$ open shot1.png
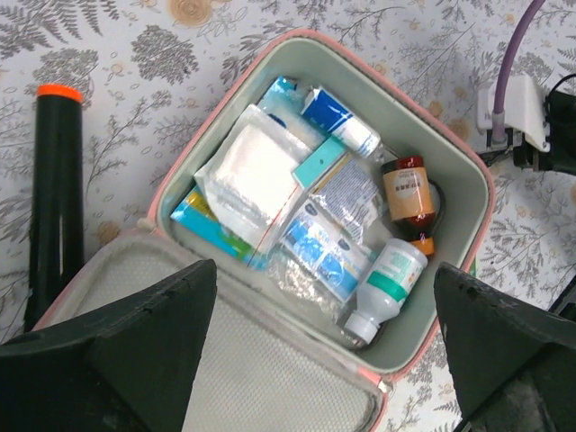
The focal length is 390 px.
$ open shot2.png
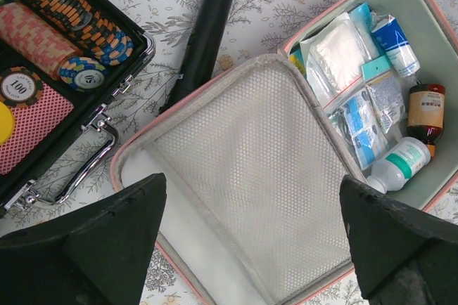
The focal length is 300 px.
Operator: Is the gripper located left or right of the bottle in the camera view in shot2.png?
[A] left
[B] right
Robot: A
